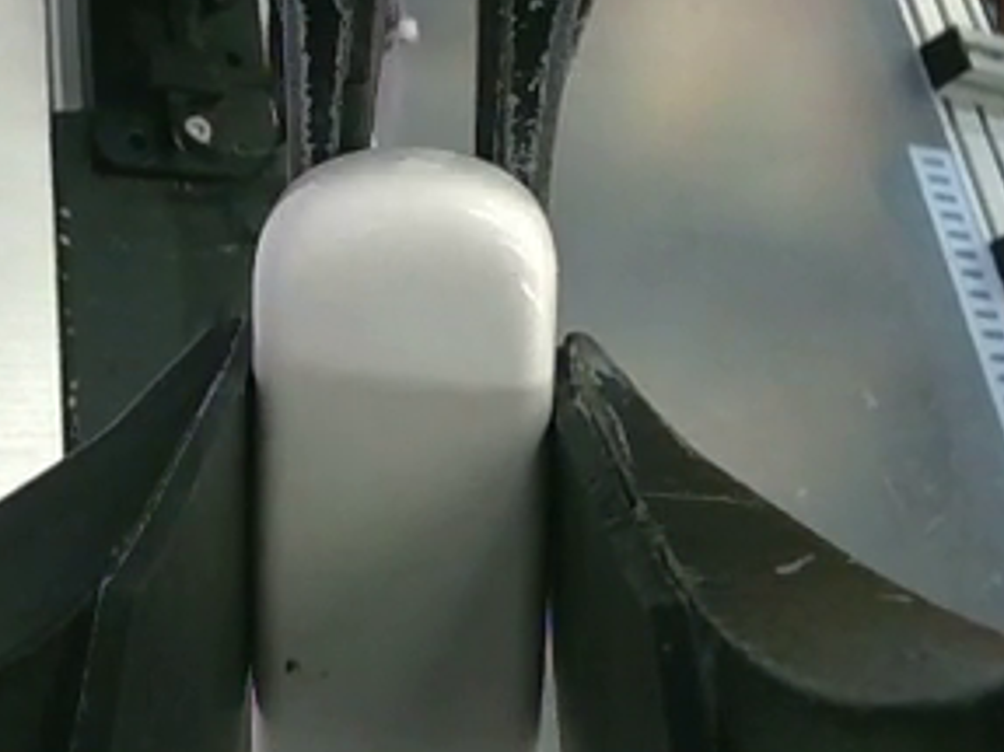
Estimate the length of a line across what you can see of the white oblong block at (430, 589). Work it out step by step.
Real size ≈ 2.6 cm
Edges: (260, 589), (543, 589)
Apparent size = 543 - 260 = 283 px
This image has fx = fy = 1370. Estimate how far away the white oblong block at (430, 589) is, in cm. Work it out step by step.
Distance from the camera = focal length * real size / apparent size = 1370 * 2.6 / 283 = 12.6 cm
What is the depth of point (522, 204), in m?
0.128
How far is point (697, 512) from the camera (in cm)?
9.3
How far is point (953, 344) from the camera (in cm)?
68.4
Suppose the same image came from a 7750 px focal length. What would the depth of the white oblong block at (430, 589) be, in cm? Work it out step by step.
Distance from the camera = focal length * real size / apparent size = 7750 * 2.6 / 283 = 71.2 cm
